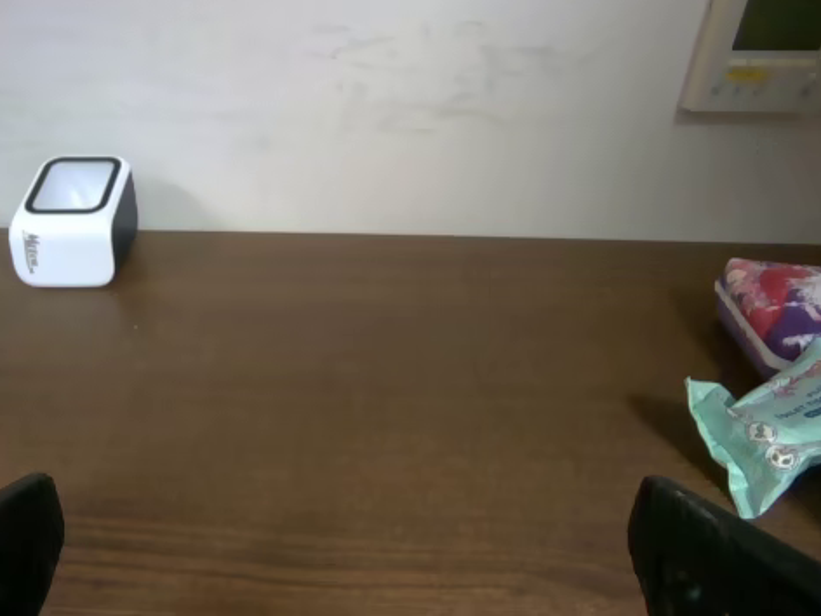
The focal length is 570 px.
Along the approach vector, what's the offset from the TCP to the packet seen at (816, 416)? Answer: 180 millimetres ahead.
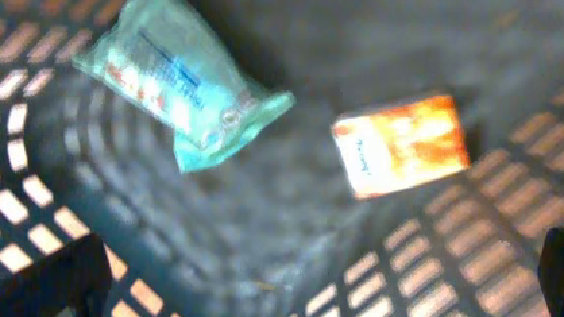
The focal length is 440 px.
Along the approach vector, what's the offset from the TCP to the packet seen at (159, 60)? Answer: 172 millimetres ahead.
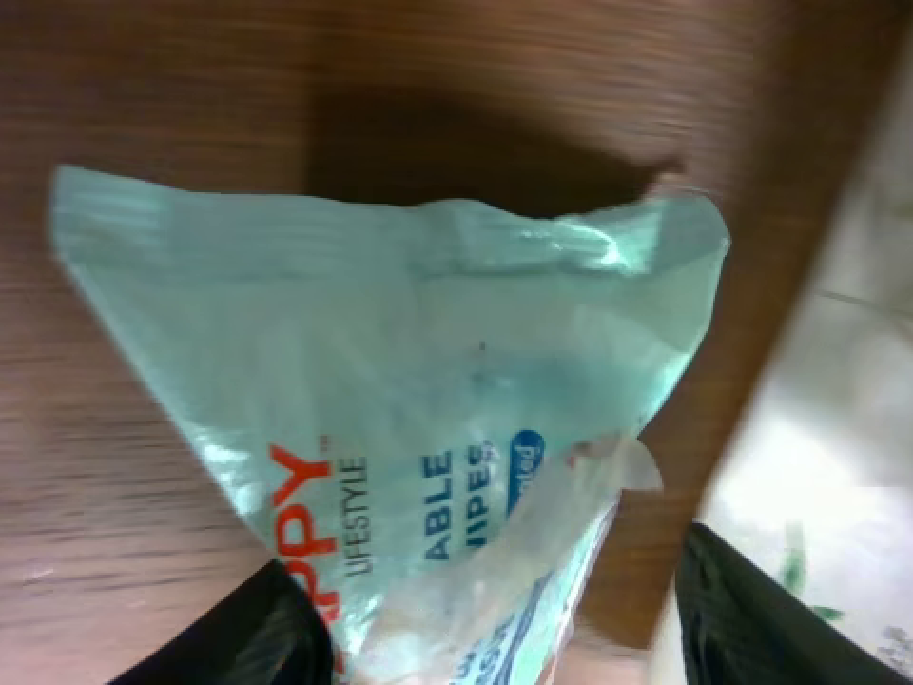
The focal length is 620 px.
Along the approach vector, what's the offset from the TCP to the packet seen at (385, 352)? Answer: 8 millimetres ahead.
